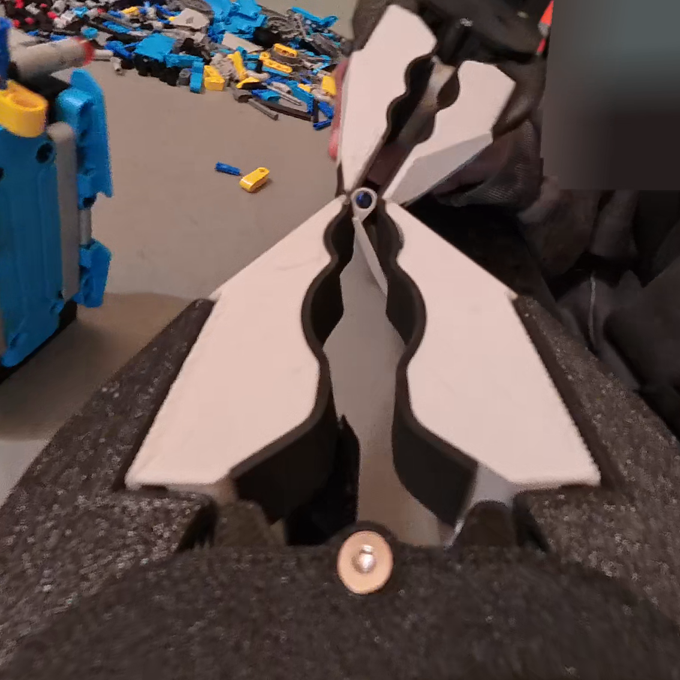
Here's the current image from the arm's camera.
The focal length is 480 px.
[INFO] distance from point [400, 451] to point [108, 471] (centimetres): 4.2
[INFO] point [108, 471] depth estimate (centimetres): 7.1
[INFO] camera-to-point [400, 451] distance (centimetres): 8.2
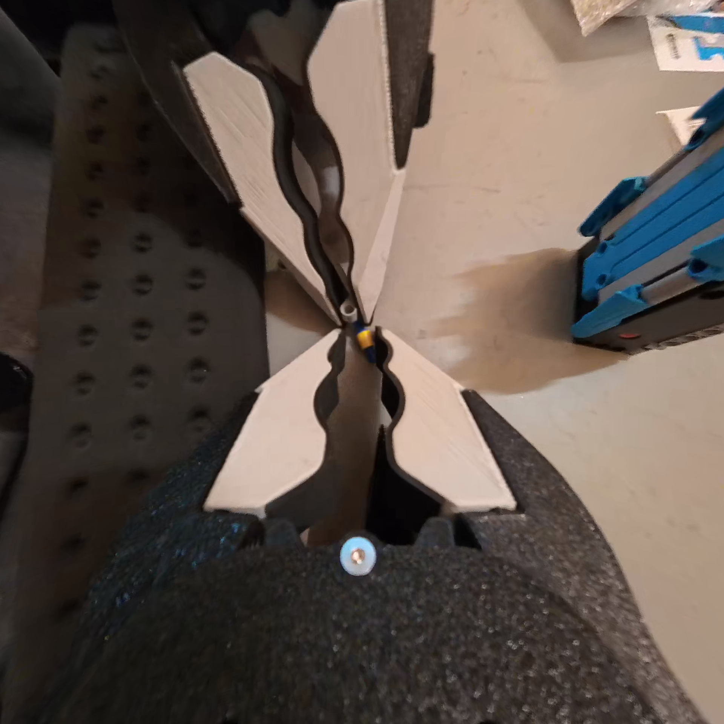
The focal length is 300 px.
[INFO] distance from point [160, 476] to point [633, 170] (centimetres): 29.6
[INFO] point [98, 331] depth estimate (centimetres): 13.4
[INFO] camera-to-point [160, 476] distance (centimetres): 12.2
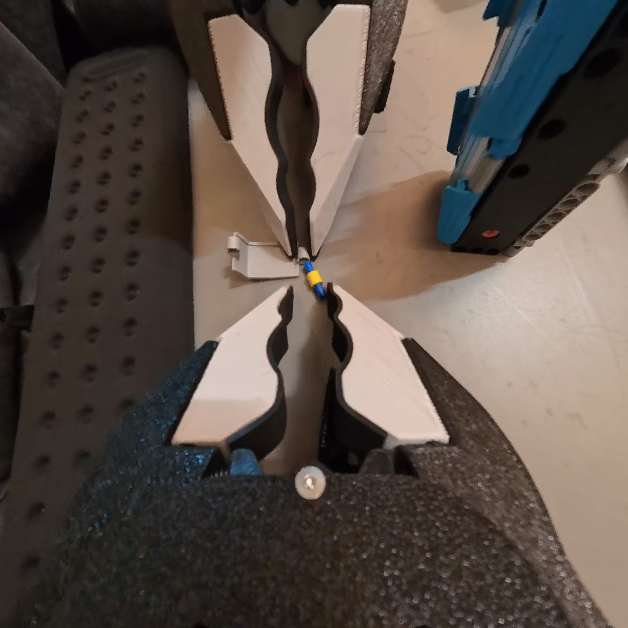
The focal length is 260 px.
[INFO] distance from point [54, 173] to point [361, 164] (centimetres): 21.7
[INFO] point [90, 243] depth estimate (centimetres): 16.5
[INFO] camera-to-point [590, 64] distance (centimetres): 6.3
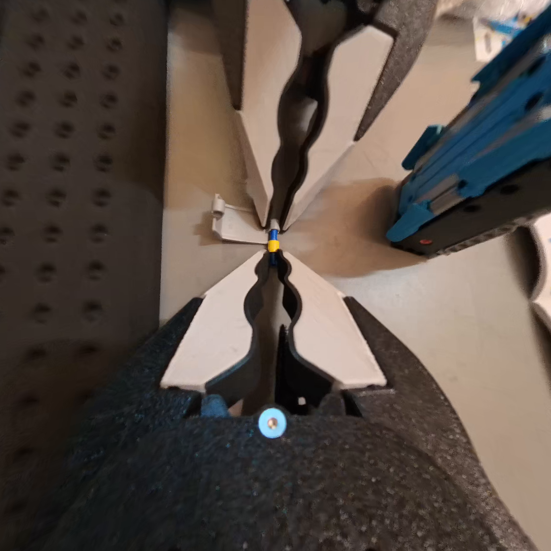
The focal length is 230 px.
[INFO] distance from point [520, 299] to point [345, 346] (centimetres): 18.2
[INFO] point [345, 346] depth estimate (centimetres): 7.4
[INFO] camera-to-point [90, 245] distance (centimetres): 12.6
